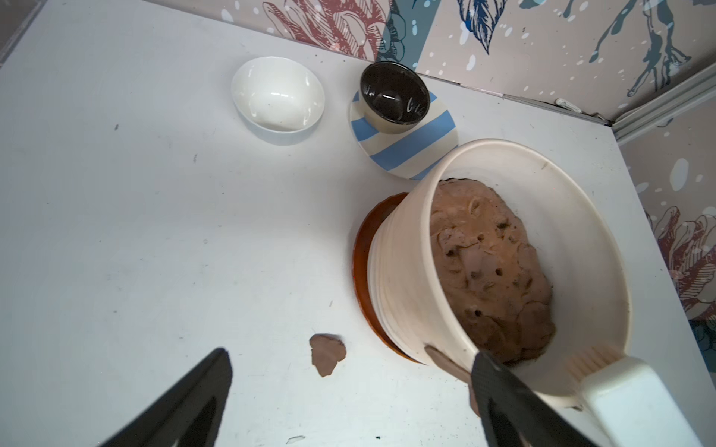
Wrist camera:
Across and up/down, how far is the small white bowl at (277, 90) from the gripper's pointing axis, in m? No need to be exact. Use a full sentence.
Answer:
The alignment correction needed for the small white bowl at (277, 90) in the end effector's frame is 0.11 m left and 0.08 m up.
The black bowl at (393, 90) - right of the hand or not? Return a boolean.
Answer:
true
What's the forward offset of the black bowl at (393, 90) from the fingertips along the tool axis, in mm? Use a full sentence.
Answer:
The forward distance from the fingertips along the tool axis to the black bowl at (393, 90) is 396 mm.
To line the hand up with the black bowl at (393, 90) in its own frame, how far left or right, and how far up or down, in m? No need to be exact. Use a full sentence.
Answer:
In gripper coordinates, pointing the fingers straight at the black bowl at (393, 90) calls for a shift of 0.07 m right and 0.08 m up.
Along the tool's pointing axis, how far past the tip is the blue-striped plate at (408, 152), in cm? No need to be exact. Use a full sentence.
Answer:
The remaining forward travel before the fingers are even with the blue-striped plate at (408, 152) is 36 cm.
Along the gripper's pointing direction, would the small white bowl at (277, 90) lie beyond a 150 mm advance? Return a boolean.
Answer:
true
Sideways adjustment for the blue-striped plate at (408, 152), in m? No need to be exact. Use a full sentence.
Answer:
The lateral move that lines the hand up with the blue-striped plate at (408, 152) is 0.09 m right.
